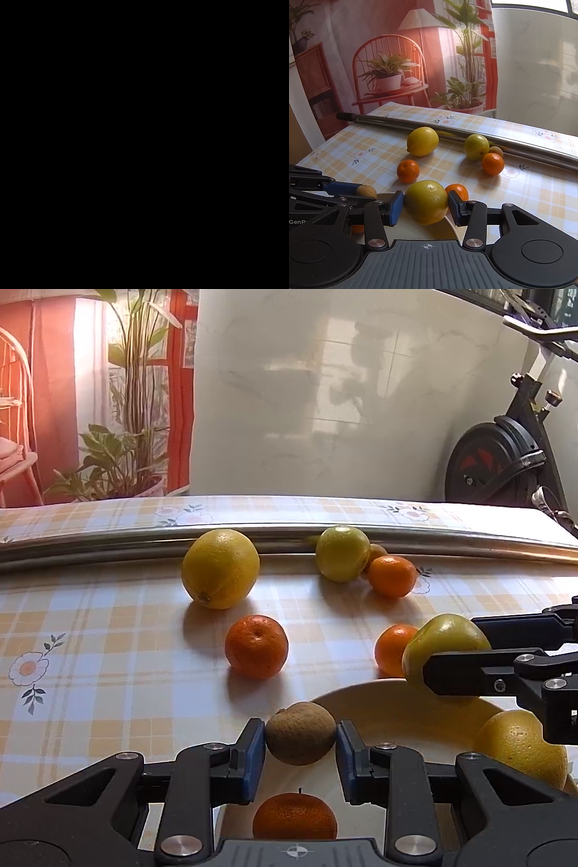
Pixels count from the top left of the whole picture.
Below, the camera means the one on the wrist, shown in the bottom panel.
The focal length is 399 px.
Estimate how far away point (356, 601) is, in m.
0.321
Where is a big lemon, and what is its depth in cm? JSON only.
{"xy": [221, 567], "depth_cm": 26.1}
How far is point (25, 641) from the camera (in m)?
0.241
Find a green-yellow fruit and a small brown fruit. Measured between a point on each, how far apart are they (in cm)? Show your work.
Green-yellow fruit: pixel (341, 553), depth: about 31.2 cm
Small brown fruit: pixel (300, 741), depth: about 14.2 cm
Offset in the image plane: about 10.9 cm
Depth offset = 31.2 - 14.2 = 17.0 cm
Total distance = sqrt(offset in the image plane^2 + depth offset^2) = sqrt(10.9^2 + 17.0^2) = 20.2 cm
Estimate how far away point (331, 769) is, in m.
0.202
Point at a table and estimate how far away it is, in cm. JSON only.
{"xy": [40, 620], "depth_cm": 25.8}
